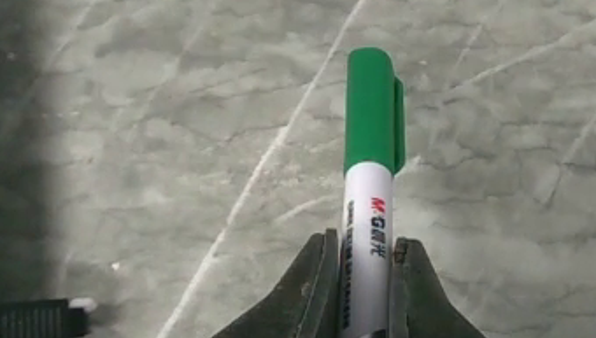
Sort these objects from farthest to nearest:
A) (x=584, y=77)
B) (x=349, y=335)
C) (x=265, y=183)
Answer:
(x=265, y=183) → (x=584, y=77) → (x=349, y=335)

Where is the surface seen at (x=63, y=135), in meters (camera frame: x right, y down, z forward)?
(-0.071, -0.010, 0.245)

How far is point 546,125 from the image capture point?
207 mm

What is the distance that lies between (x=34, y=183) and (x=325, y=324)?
166mm

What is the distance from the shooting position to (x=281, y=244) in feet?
0.732

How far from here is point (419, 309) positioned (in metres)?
0.104

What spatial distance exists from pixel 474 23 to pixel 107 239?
126 mm

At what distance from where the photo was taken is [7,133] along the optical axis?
250 millimetres

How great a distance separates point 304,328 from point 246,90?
0.141 meters

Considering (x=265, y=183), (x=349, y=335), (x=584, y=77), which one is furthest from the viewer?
(x=265, y=183)

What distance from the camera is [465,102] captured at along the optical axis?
21.4cm

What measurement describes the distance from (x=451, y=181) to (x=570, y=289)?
0.146 ft

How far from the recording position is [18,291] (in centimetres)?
24.2

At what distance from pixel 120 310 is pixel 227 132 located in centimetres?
6.1

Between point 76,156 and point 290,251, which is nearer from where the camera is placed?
point 290,251

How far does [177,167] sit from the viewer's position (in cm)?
23.4

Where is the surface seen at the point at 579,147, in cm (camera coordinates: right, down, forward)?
(7.9, -0.6, 20.4)

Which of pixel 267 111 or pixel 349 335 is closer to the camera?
pixel 349 335

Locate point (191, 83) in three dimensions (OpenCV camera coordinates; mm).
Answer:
(-31, -26, 236)

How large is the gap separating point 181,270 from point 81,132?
54 millimetres

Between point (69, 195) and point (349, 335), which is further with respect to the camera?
point (69, 195)

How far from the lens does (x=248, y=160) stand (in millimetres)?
228

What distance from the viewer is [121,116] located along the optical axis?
24.0cm
